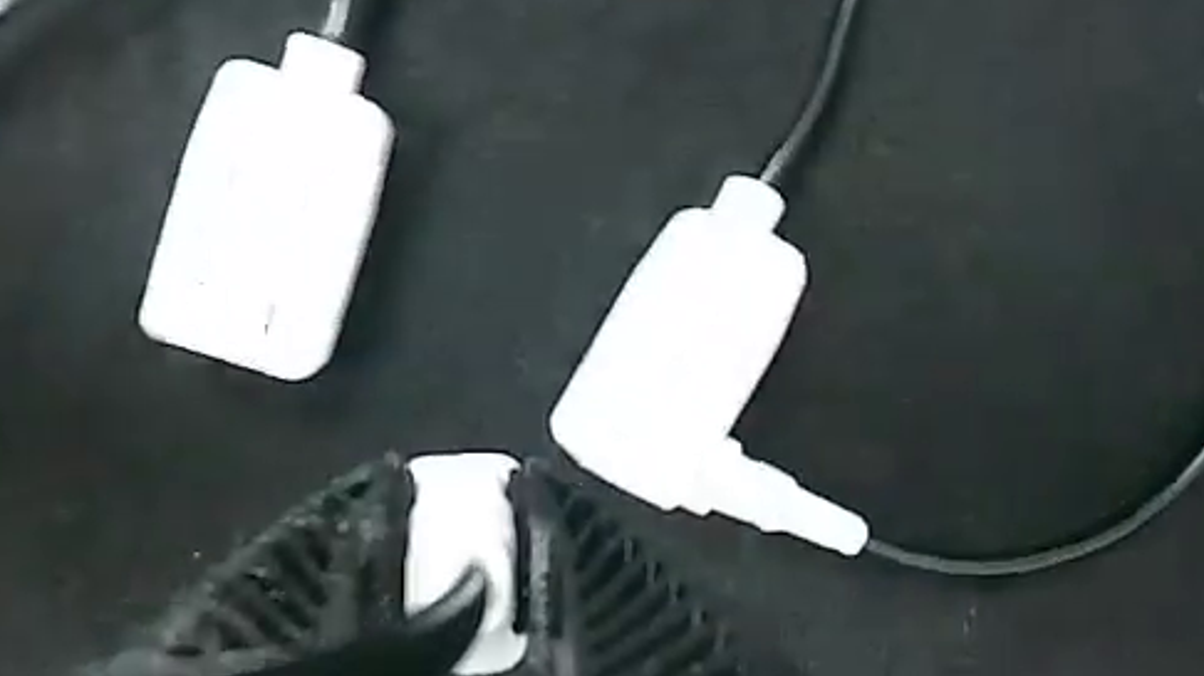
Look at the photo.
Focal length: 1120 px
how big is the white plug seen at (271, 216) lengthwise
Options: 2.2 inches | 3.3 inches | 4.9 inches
2.2 inches
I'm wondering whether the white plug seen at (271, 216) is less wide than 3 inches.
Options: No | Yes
Yes
